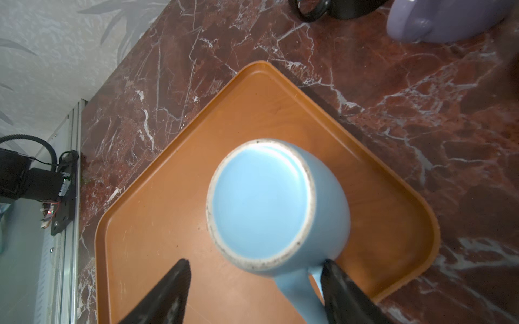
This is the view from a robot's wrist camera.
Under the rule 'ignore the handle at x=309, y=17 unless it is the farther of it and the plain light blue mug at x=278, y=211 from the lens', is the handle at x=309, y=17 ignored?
No.
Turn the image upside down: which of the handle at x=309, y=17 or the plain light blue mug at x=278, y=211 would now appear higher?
The plain light blue mug.
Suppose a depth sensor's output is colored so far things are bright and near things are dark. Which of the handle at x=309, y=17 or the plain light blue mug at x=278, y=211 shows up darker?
The plain light blue mug.
